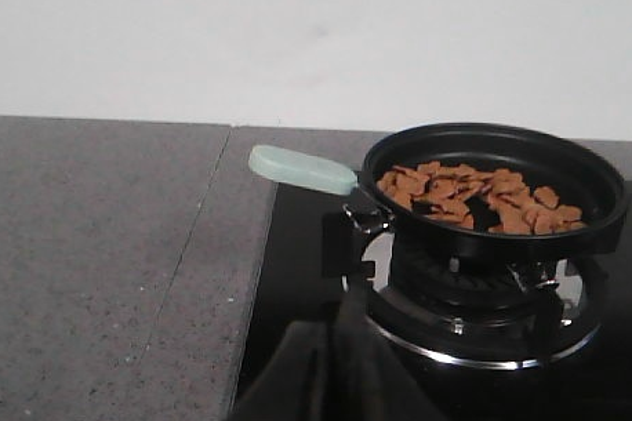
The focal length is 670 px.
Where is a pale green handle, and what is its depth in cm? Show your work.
Location: (279, 164)
Edges: (250, 158), (356, 183)
Size in pixels = sqrt((356 - 250)**2 + (183 - 158)**2) = 109 px
Physical size ~ 6.3 cm
Distance from the camera = focal length * physical size / size in pixels = 670 * 6.3 / 109 = 38.7 cm
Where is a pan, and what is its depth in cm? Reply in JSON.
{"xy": [583, 178], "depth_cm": 46.6}
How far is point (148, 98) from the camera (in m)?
0.70
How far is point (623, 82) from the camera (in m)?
0.69
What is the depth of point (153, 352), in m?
0.41
